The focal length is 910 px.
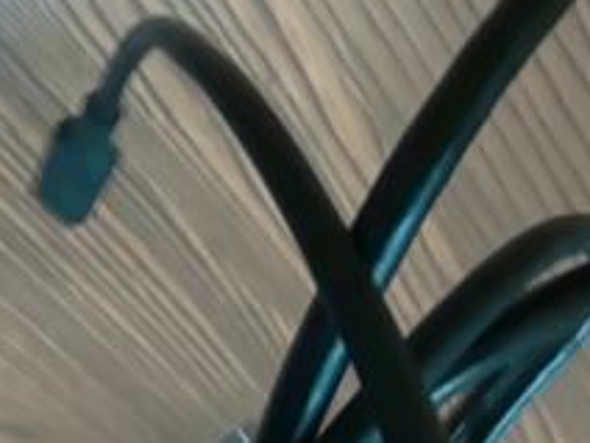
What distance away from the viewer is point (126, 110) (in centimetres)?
26.8

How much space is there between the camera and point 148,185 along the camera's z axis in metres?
0.285

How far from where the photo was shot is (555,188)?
37.1 cm

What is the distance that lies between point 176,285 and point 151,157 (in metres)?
0.053

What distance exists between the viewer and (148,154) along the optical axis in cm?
28.0

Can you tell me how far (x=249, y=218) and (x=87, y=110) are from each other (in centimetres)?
7.5

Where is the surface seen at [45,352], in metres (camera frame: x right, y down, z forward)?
(-0.085, 0.045, 0.302)

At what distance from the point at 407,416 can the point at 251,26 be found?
21.0 centimetres

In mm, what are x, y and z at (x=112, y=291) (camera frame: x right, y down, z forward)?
(-62, 24, 301)

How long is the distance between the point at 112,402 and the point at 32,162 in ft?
0.349

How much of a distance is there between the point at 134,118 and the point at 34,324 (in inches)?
3.11

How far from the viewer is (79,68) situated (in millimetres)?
254

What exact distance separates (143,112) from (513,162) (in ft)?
0.500

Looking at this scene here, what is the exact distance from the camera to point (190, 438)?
357mm

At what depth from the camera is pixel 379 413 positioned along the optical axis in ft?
0.252

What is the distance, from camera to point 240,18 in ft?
0.882

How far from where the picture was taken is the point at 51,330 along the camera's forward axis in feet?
0.979

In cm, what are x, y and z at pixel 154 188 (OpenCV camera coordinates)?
(-4.5, -1.0, 28.7)
